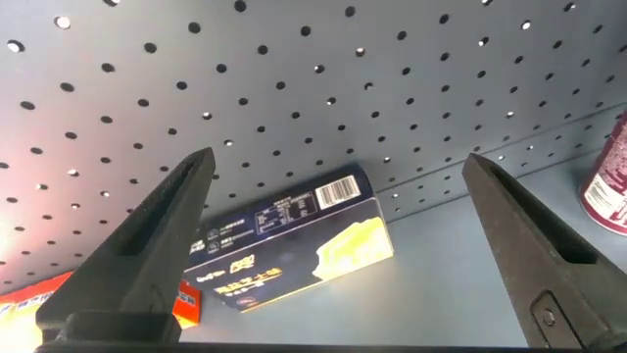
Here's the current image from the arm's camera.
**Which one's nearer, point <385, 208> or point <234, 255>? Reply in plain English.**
Point <234, 255> is nearer.

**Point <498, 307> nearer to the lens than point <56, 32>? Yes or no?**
No.

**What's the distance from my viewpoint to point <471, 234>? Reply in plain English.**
Looks like 0.296 m.

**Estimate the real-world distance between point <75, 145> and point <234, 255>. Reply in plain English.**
Approximately 0.123 m.

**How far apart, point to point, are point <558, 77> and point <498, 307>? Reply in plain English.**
About 0.177 m apart.

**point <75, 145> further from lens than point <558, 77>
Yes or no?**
No.

